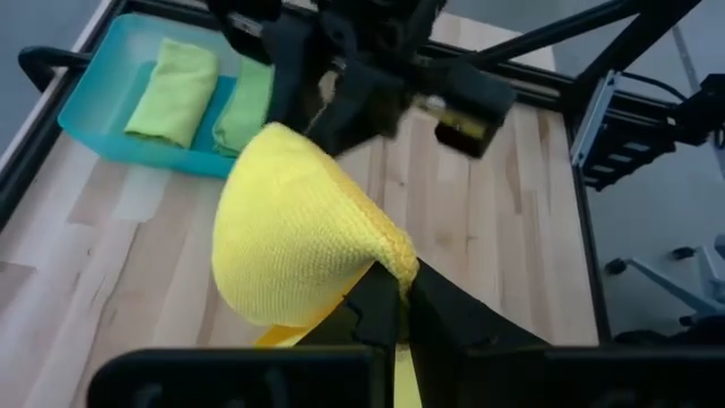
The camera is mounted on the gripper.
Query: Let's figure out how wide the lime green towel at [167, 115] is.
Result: around 7.8 centimeters
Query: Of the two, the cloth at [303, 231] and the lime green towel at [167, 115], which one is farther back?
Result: the lime green towel
